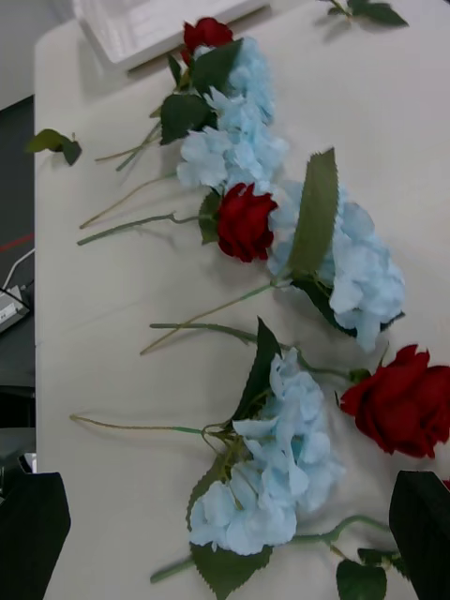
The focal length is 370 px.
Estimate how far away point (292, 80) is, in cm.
57.8
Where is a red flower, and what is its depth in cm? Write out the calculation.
Location: (243, 221)
Opposite edges: (241, 259), (250, 185)
Apparent span = √((250 - 241)² + (259 - 185)²) = 75 px
True span ≈ 8.5 cm
Distance = focal length · true span / apparent span = 370 · 8.5 / 75 = 41.9 cm
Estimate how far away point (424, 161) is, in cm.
44.2
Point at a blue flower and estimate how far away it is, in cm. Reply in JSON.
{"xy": [365, 282], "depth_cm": 28.8}
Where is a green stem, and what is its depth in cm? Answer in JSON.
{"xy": [244, 336], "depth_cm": 40.6}
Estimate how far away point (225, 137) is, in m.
0.42
